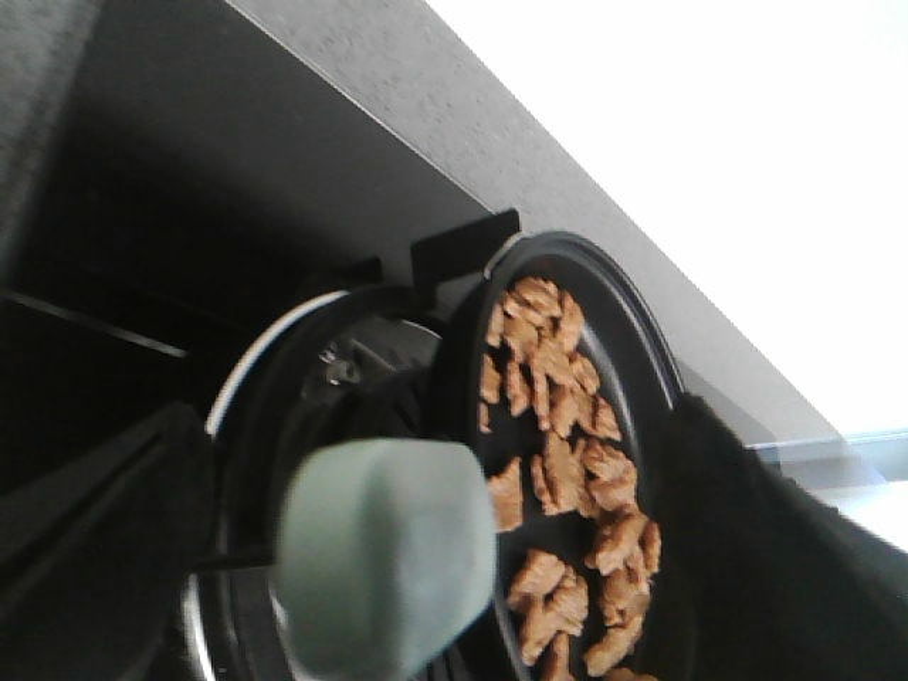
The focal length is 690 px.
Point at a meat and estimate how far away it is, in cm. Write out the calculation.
Location: (505, 493)
Opposite edges: (503, 471), (507, 531)
Span in the image = √((507 − 503)² + (531 − 471)²) = 60 px
Physical span ≈ 1.8 cm
Distance = focal length × physical span ÷ span in the image = 690 × 1.8 ÷ 60 = 20.7 cm
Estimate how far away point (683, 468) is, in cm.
9.4
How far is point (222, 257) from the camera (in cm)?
23.6
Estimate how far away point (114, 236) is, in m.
0.21
